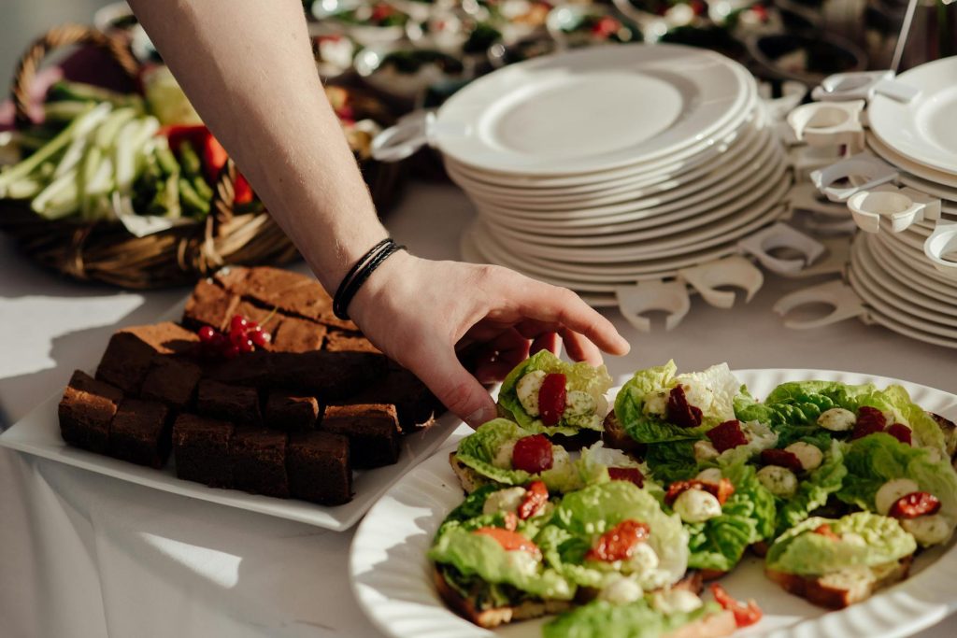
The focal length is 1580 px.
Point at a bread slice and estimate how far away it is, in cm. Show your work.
Position in the image: (843, 584)
Edges: (772, 580), (907, 575)
Size in pixels = √((907 - 772)² + (580 - 575)²) = 135 px
Physical size ≈ 7.3 cm
Distance from the camera = focal length × physical size / size in pixels = 1580 × 7.3 / 135 = 85.4 cm
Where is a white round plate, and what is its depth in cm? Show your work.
Position in the image: (628, 187)
Edges: (470, 195), (768, 144)
Size in pixels = √((768 - 470)² + (195 - 144)²) = 302 px
Physical size ≈ 22.7 cm
Distance from the camera = focal length × physical size / size in pixels = 1580 × 22.7 / 302 = 118.8 cm
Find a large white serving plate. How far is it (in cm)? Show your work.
Position in the image: (592, 110)
Edges: (437, 133), (750, 84)
Size in pixels = √((750 - 437)² + (133 - 84)²) = 317 px
Physical size ≈ 25.6 cm
Distance from the camera = focal length × physical size / size in pixels = 1580 × 25.6 / 317 = 127.6 cm
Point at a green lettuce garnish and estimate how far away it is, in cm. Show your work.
Position in the image: (835, 550)
Edges: (766, 558), (912, 536)
Size in pixels = √((912 - 766)² + (558 - 536)²) = 148 px
Physical size ≈ 8.1 cm
Distance from the camera = focal length × physical size / size in pixels = 1580 × 8.1 / 148 = 86.5 cm
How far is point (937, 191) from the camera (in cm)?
104.7
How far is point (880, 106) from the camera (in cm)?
113.2
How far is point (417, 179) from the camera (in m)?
1.472
